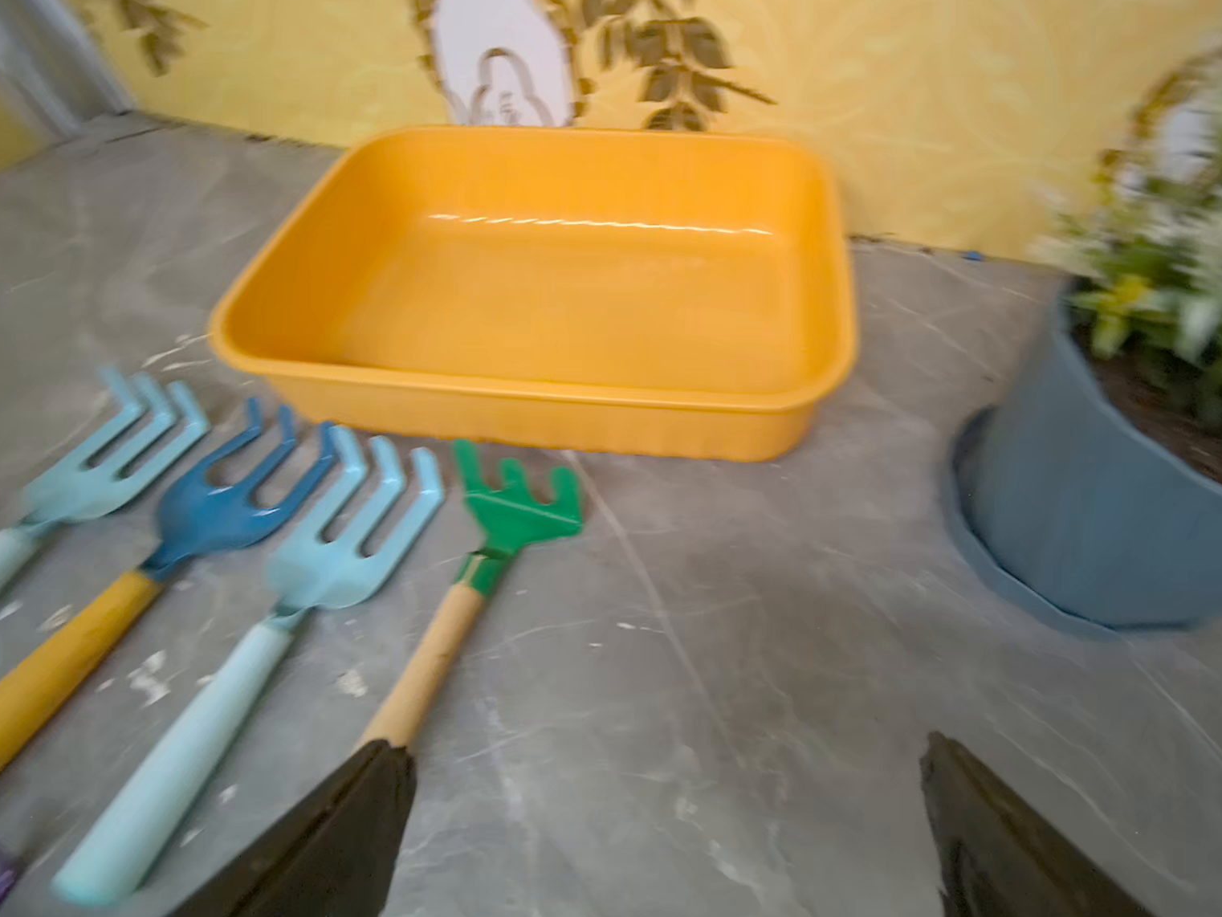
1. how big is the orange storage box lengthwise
0.371 m
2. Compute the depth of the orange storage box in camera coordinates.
0.429 m
